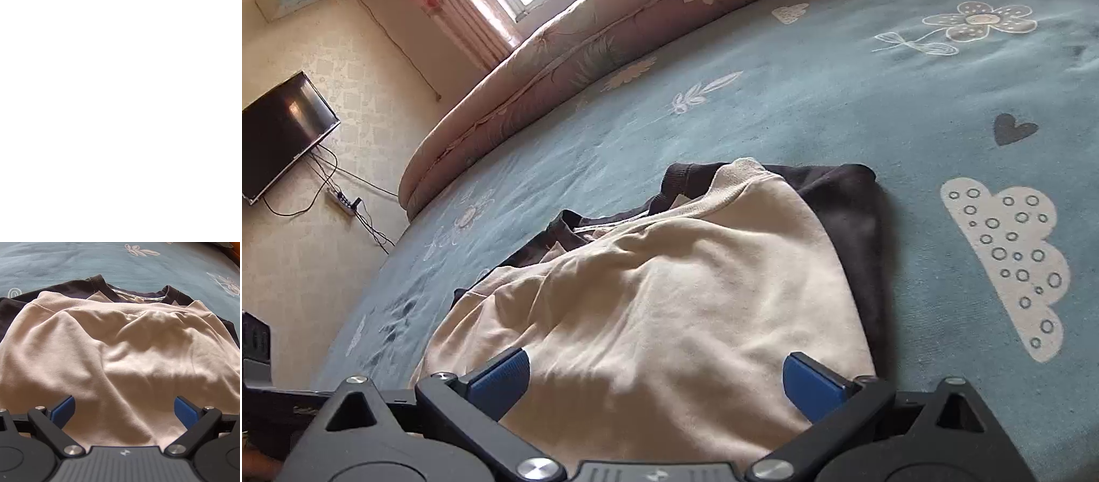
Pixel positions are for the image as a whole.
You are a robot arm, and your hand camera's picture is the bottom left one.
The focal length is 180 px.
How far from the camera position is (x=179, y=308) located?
30.3 cm

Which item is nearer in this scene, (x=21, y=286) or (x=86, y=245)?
(x=21, y=286)

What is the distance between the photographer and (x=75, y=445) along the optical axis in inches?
2.60

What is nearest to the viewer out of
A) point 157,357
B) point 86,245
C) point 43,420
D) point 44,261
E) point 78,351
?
point 43,420

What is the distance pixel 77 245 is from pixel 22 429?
48.4cm

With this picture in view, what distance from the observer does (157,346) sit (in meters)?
0.253

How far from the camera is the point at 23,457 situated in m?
0.053

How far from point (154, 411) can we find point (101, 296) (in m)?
0.206

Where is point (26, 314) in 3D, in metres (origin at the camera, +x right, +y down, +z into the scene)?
(-0.123, -0.061, 0.205)

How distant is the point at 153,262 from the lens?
437 mm

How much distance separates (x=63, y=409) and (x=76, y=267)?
1.096 feet

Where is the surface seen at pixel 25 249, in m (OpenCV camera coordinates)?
(-0.248, -0.287, 0.342)

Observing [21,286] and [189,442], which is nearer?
[189,442]

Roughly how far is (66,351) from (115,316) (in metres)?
0.089

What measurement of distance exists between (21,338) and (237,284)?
791mm

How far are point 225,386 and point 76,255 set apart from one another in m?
0.423

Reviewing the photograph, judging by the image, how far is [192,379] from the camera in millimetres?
232

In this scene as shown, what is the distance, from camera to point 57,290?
27.3cm

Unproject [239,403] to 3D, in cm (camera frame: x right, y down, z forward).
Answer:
(19.7, 7.1, 24.0)

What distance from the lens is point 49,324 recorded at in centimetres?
21.3

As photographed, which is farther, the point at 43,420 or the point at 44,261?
the point at 44,261

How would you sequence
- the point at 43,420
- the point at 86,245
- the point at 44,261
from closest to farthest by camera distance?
the point at 43,420
the point at 44,261
the point at 86,245

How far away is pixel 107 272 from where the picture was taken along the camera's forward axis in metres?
0.356
